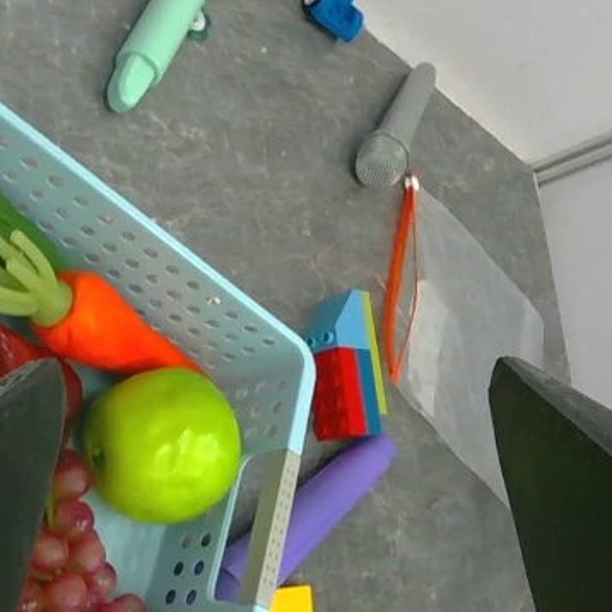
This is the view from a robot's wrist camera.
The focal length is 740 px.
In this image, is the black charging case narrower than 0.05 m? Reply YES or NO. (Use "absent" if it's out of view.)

absent

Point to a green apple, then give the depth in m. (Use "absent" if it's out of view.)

(163, 443), 0.347 m

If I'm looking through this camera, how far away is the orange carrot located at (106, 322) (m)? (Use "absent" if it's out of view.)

0.352 m

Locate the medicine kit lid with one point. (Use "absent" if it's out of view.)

absent

